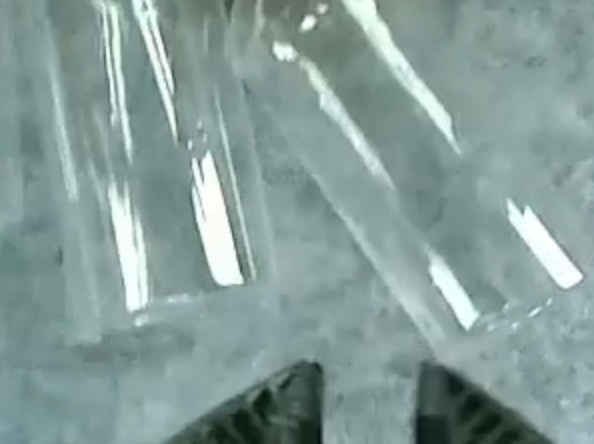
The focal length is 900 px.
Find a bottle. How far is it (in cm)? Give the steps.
Location: (465, 253)
Opposite edges: (302, 160), (423, 80)
Size in pixels = √((423 - 302)² + (160 - 80)²) = 145 px
Real size ≈ 3.7 cm
Distance = focal length × real size / size in pixels = 900 × 3.7 / 145 = 23.0 cm
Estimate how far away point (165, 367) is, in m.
0.198
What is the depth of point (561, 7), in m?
0.239
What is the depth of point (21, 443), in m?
0.188
